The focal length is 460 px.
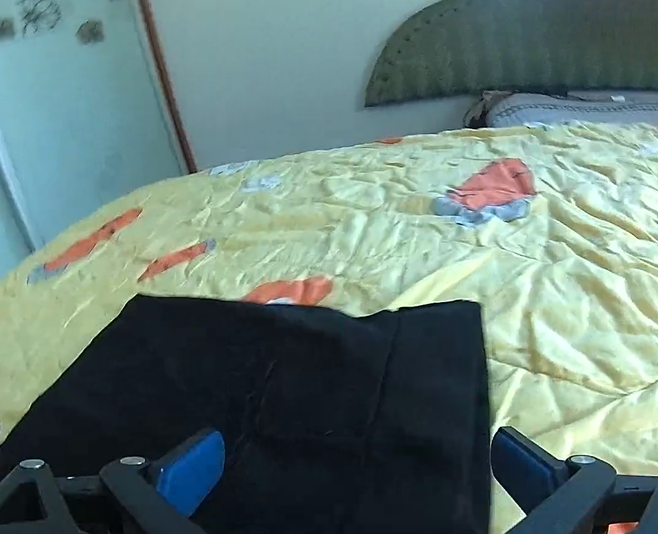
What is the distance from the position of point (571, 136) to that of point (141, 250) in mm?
625

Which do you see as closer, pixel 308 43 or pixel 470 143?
pixel 470 143

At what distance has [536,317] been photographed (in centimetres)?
25.8

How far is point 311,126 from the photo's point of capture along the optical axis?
1565 millimetres

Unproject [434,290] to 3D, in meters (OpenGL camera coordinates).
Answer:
(0.072, -0.015, -0.307)

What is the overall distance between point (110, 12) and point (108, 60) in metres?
0.199

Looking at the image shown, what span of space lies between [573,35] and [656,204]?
3.595 ft

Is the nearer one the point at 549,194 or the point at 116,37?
the point at 549,194

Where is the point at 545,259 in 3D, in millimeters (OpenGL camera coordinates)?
(161, 9, -320)

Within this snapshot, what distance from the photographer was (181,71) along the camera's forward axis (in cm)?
158.4

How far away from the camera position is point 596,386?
0.642 feet

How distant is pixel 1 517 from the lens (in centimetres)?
6.0

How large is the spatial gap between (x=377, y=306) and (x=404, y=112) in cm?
126.5

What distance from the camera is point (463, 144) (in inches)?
26.21

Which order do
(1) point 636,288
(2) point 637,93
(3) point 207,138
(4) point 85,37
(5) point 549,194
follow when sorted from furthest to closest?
(3) point 207,138
(4) point 85,37
(2) point 637,93
(5) point 549,194
(1) point 636,288

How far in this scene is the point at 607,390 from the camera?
7.54 inches

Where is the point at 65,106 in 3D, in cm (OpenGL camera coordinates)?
(-78.7, 50.1, -116.1)

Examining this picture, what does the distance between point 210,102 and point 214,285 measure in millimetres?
1418

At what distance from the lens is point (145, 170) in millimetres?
1510

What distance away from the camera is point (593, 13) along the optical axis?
1.070 metres

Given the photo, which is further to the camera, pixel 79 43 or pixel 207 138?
pixel 207 138

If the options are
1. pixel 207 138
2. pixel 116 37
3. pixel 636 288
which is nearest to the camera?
pixel 636 288

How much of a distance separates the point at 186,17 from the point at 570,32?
1.299 m
